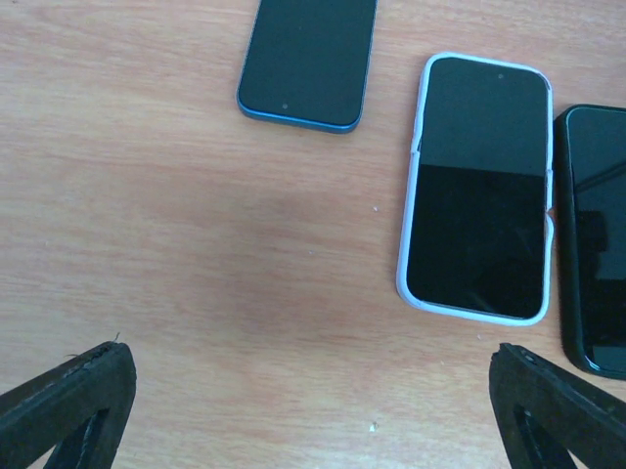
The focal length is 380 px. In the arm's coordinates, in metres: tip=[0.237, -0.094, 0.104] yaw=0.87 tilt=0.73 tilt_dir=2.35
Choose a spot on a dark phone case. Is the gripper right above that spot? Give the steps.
Dark phone case: pixel (563, 173)
Going straight down, the gripper lands at: (297, 352)
Error right in the picture ~ 0.145 m
Error up in the picture ~ 0.096 m
Picture right, in the arm's axes = (cos(yaw), sin(yaw)) = (cos(0.87), sin(0.87)) = (0.645, 0.764)
Picture up, in the arm's axes = (-sin(yaw), cos(yaw)) = (-0.764, 0.645)
Move = error right * picture right + error up * picture up = 0.145 * (0.645, 0.764) + 0.096 * (-0.764, 0.645) = (0.020, 0.173) m
New position = tip + move = (0.237, -0.094) + (0.020, 0.173) = (0.257, 0.079) m
Length of the move = sqrt(0.020**2 + 0.173**2) = 0.174 m
Lined up (within 0.02 m)? 0.174 >= 0.02, so no
